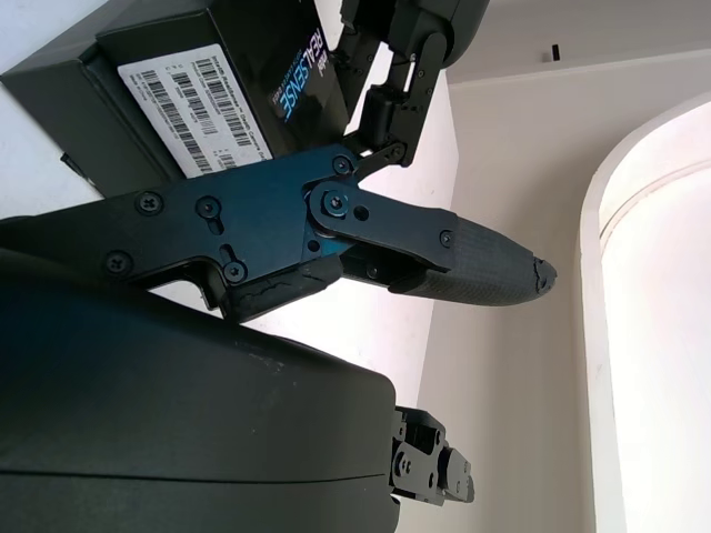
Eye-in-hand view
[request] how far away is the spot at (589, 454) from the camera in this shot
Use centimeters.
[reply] 60.7 centimeters
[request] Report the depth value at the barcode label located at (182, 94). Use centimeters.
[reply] 14.8 centimeters
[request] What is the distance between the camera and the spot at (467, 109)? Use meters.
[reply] 1.294 meters
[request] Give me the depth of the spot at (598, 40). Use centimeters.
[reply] 124.3 centimeters
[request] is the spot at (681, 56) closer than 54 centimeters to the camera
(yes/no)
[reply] no
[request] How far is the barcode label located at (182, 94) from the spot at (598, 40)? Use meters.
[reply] 1.444 meters
